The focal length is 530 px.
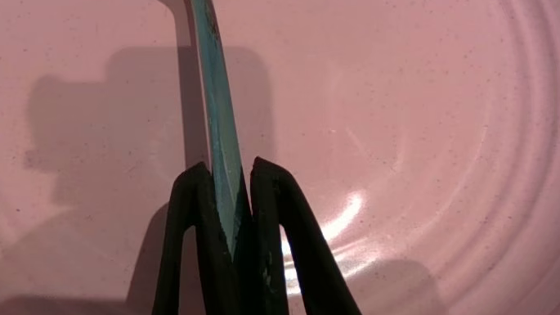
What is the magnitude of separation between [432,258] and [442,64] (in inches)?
2.25

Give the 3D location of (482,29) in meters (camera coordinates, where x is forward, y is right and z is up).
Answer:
(0.170, 0.056, 0.036)

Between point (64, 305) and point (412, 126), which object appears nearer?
point (64, 305)

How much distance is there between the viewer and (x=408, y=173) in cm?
15.2

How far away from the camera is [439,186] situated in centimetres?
15.2

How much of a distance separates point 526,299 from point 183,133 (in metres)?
0.092

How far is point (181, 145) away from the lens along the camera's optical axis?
0.475 ft

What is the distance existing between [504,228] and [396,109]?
0.138 feet

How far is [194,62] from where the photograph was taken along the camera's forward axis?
15.4cm

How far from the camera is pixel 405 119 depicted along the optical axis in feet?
0.518

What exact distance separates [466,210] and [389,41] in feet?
0.175

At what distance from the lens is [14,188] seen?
0.131 meters

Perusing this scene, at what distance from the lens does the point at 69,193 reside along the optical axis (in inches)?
5.28

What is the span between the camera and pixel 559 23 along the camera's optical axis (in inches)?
6.51

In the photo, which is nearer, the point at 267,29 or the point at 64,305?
the point at 64,305

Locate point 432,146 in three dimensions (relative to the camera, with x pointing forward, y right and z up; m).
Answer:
(0.156, 0.040, 0.003)

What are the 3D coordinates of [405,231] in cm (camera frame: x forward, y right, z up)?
(14.6, 3.2, -2.0)

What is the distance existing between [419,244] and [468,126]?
37 mm

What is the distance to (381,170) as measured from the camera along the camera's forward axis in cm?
15.1
